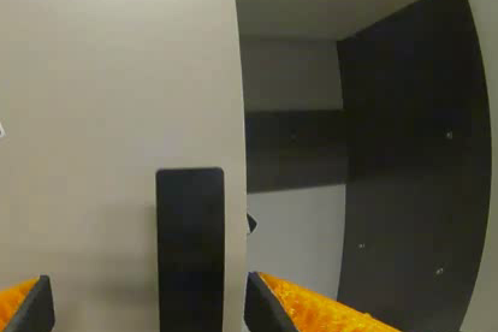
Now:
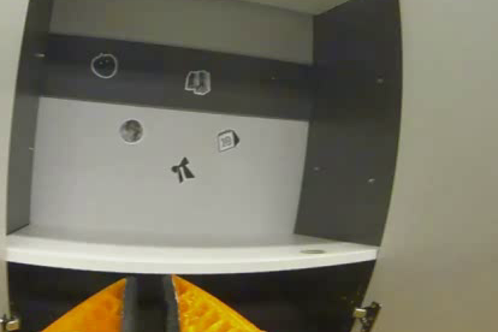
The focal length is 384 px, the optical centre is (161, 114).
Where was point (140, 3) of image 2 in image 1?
hidden
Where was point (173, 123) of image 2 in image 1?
hidden
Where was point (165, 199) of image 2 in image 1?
hidden
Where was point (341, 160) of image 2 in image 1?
[391, 223]
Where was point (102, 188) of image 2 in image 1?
hidden
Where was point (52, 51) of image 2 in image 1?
hidden
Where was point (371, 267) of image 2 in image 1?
out of view
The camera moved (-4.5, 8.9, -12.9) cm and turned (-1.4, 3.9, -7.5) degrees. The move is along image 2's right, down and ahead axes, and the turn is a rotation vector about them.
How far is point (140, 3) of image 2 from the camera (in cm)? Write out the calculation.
Same point in image 1: hidden, so can't triangulate
Depth by eye ≈ 61.0 cm
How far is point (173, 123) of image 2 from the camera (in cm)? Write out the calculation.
Same point in image 1: hidden, so can't triangulate
Depth by eye ≈ 60.9 cm
